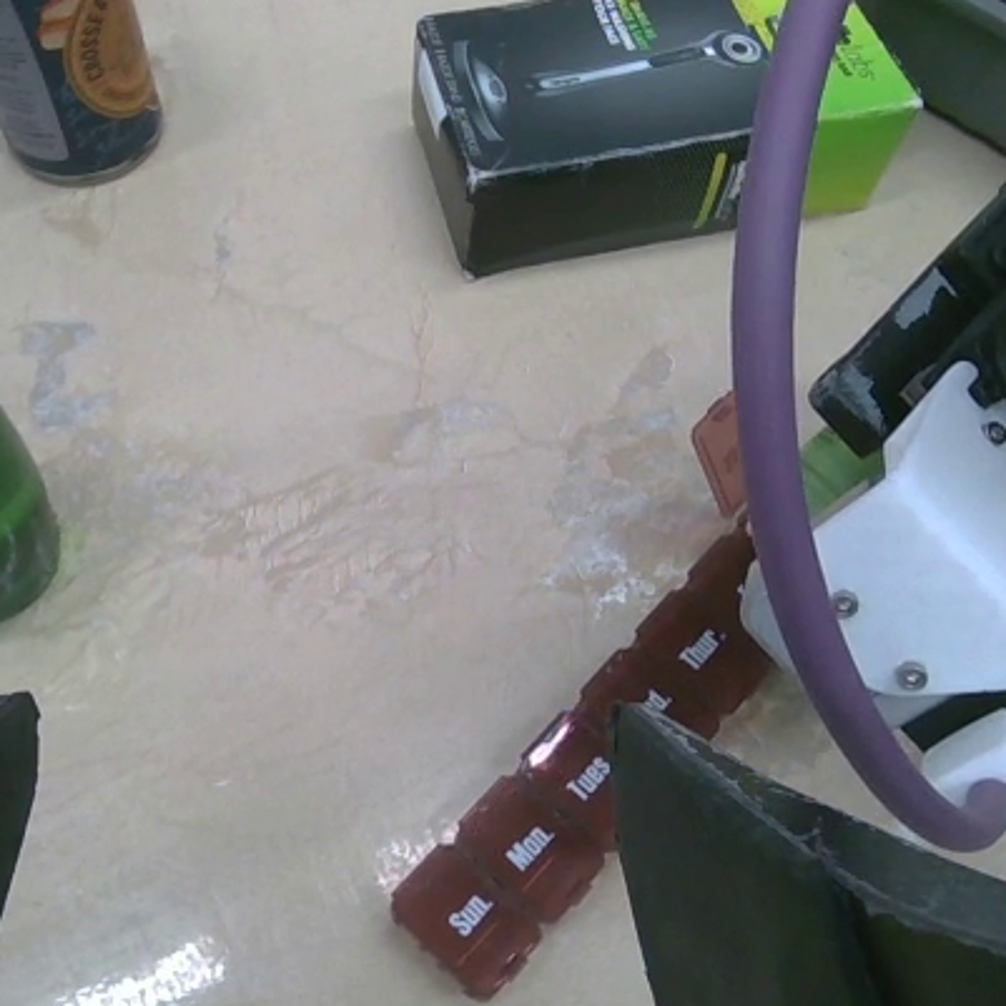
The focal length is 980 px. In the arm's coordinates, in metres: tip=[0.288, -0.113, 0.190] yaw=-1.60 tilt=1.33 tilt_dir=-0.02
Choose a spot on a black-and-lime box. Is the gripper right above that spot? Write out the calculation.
Black-and-lime box: at (583, 119)
Spot straight below the gripper: (377, 902)
Gap right in the image ≈ 0.086 m
Gap up in the image ≈ 0.281 m
Image right, in the arm's axes = (cos(yaw), sin(yaw)) = (cos(-1.60), sin(-1.60)) = (-0.029, -1.000)
Image up, in the arm's axes = (-sin(yaw), cos(yaw)) = (1.000, -0.029)
Move = gap right × image right + gap up × image up = 0.086 × (-0.029, -1.000) + 0.281 × (1.000, -0.029) = (0.279, -0.094) m
New position = tip + move = (0.288, -0.113) + (0.279, -0.094) = (0.567, -0.207) m
Distance to move = √(0.279² + (-0.094)²) = 0.294 m
Lined up (within 0.02 m)? 0.294 ≥ 0.02, so no
